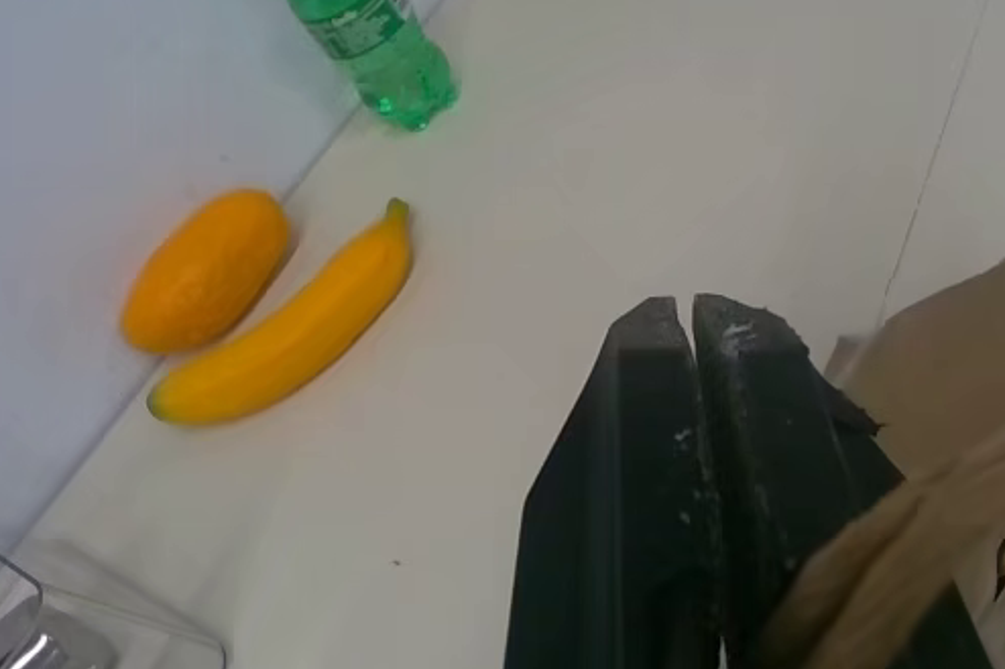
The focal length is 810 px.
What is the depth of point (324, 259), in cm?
49.4
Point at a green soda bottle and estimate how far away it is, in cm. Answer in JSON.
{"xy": [346, 1], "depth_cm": 46.6}
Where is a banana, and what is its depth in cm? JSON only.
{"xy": [279, 356], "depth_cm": 41.9}
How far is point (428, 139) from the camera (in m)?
0.53
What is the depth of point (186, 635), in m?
0.36
